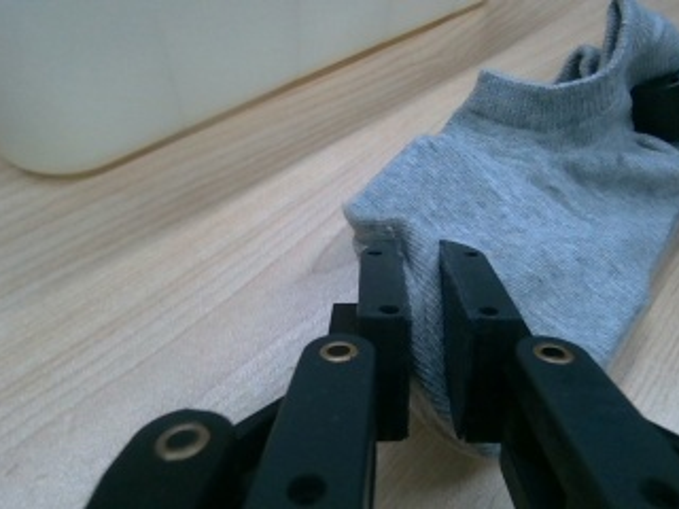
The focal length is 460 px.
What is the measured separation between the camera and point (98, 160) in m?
0.168

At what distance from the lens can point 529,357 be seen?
6.6 cm

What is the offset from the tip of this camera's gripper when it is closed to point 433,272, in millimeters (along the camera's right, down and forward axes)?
(3, -4, -13)

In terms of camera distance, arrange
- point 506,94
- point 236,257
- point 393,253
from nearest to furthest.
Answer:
point 393,253 → point 506,94 → point 236,257

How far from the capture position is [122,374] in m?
0.126

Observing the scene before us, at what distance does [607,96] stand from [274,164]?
11.6 centimetres

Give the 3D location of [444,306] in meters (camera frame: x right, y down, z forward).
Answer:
(0.021, 0.011, 0.092)

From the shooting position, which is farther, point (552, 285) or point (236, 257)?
point (236, 257)

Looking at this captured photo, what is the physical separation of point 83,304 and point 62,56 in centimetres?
7.3

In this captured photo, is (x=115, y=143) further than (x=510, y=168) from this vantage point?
Yes

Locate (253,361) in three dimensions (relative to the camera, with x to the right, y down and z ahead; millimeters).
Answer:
(-23, 29, 128)

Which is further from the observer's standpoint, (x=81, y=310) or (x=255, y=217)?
(x=255, y=217)

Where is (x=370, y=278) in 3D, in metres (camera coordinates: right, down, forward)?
(0.006, 0.005, 0.088)

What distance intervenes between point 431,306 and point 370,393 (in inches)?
1.49

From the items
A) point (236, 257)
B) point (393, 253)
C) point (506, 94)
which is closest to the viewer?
point (393, 253)

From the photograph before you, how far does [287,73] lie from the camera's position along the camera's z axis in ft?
0.663

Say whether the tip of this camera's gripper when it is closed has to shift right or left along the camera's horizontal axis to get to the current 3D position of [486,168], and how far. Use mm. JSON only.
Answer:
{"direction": "right", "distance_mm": 24}

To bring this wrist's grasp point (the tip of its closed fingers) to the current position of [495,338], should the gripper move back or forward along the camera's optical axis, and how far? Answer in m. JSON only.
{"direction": "back", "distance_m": 0.040}

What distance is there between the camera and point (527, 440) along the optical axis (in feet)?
0.217

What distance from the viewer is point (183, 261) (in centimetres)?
14.9

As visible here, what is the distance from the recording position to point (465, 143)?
0.136 meters

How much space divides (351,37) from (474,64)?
0.068 meters

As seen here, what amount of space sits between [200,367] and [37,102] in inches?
3.74

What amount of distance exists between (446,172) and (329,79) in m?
0.121

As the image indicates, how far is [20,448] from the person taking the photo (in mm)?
114

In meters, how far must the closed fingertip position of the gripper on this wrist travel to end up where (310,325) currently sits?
0.037

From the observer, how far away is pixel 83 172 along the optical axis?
17.3cm
